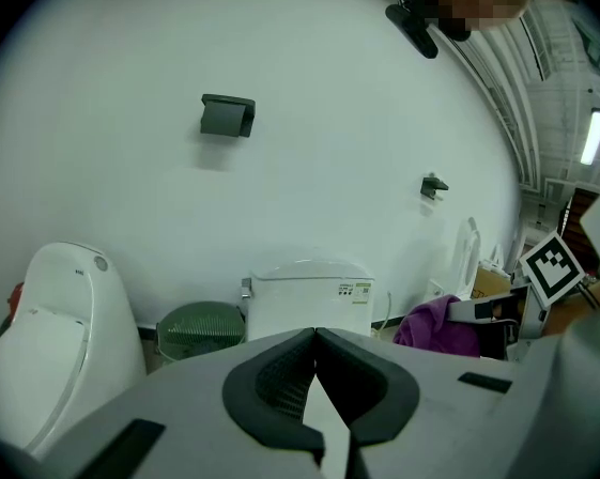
Need the closer of the tank and the point at [273, 165] to the camera. Answer: The tank
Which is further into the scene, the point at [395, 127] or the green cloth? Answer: Not found
Find the cloth. Give the pixel, then the depth in inches. Answer: [441, 326], 6.2 inches
